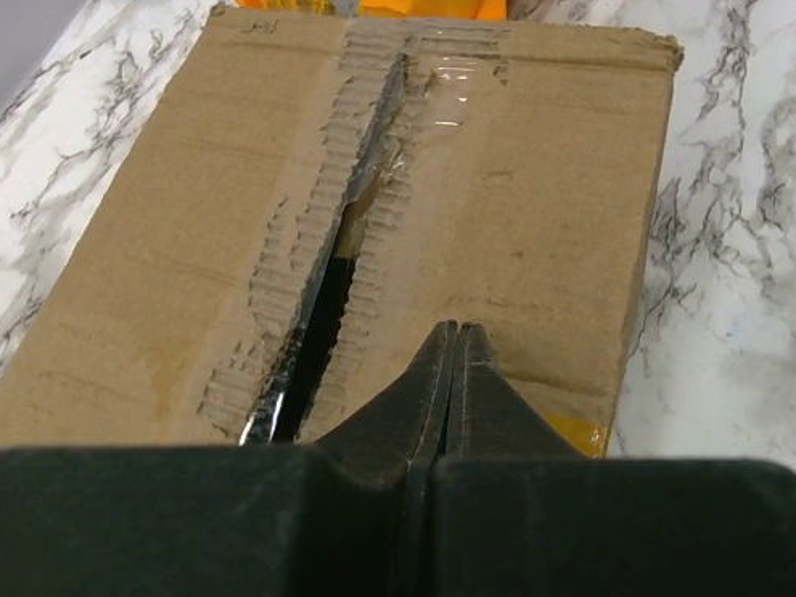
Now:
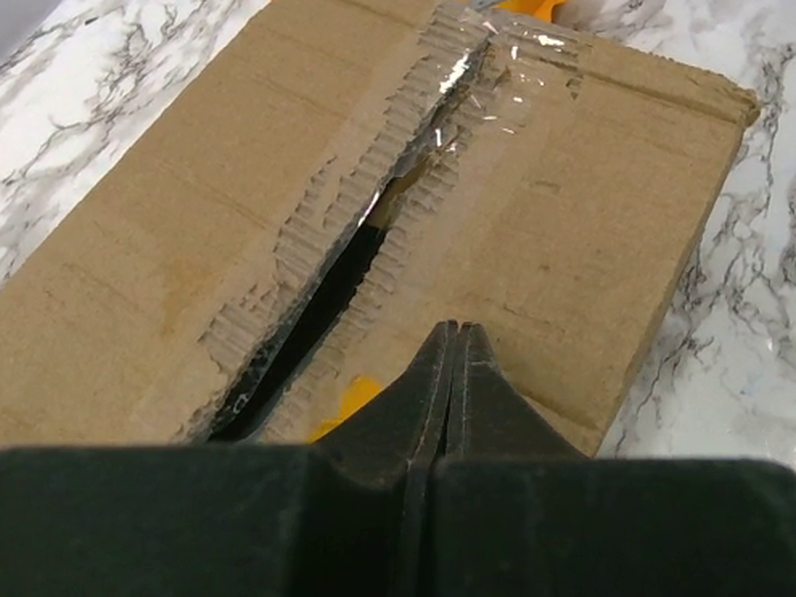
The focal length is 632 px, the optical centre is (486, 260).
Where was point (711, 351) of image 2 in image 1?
[695, 298]
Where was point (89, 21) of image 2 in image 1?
[83, 55]
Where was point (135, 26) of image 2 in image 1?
[126, 54]
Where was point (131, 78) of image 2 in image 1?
[125, 103]
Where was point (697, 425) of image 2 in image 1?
[685, 371]
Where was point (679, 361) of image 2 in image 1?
[663, 310]
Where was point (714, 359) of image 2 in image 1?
[699, 305]
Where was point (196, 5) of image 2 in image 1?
[180, 27]
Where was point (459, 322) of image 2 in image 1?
moved
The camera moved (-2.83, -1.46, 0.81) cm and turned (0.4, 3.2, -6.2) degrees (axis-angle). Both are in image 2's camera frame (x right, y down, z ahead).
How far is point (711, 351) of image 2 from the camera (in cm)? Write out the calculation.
Match in image 1: (695, 298)
Lens distortion: small
With the camera's turn undone = (695, 298) rotated by (-0.4, -3.2, 6.2) degrees = (651, 322)
Parallax in x = 651 − 711 = -60 px
Pixels from centre = 651 − 486 = 165 px
Depth = (focal length × move right − pixels from centre × move ahead) ÷ parallax = (632 × (-2.83) − 165 × 0.81) ÷ (-60) = (-1788.56 − 133.65) ÷ (-60) = -1922.21 ÷ (-60) = 32.0 cm
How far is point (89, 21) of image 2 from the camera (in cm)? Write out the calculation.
Match in image 1: (83, 55)
Lens distortion: small
With the camera's turn undone = (83, 55) rotated by (-0.4, -3.2, 6.2) degrees = (58, 7)
Parallax in x = 58 − 89 = -31 px
Pixels from centre = 58 − 486 = -428 px
Depth = (focal length × move right − pixels from centre × move ahead) ÷ parallax = (632 × (-2.83) − (-428) × 0.81) ÷ (-31) = (-1788.56 − (-346.68)) ÷ (-31) = -1441.88 ÷ (-31) = 46.5 cm
